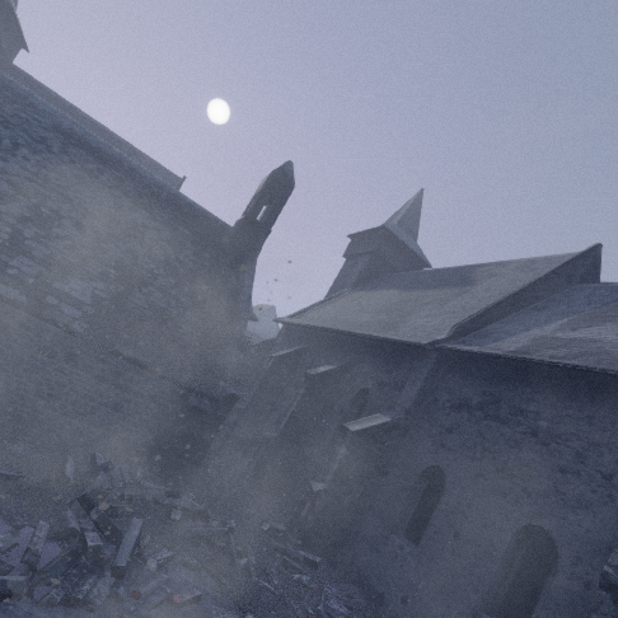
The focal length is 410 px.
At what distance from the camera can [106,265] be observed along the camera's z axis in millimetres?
12293

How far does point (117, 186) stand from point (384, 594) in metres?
15.4

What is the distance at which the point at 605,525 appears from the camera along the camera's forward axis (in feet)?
21.9

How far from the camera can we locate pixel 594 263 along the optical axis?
48.2 feet

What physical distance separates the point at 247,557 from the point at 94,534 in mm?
3538

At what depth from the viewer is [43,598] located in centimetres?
512

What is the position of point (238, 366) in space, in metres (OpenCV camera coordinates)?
(-2.15, 1.79, 12.19)

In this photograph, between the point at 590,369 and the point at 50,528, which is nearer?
the point at 50,528

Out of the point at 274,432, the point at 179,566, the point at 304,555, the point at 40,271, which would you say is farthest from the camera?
the point at 274,432

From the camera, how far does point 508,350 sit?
10.3 metres

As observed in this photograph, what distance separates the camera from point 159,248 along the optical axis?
14.3 meters

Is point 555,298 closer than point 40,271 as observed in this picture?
No

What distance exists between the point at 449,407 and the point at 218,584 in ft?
23.1

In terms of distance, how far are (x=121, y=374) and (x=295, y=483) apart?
7212 millimetres

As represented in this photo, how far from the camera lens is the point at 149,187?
646 inches

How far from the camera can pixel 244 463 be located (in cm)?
1758

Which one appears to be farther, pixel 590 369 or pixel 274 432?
pixel 274 432

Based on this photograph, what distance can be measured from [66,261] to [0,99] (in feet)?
24.0

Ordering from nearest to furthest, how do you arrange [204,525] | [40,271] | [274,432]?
[204,525] < [40,271] < [274,432]

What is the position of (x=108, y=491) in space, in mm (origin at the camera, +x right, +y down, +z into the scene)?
(-4078, 3727, 7897)

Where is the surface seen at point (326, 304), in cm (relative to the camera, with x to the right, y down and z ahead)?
(100, -17, 2415)

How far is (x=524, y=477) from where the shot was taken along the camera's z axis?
323 inches

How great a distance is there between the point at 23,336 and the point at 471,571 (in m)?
11.6
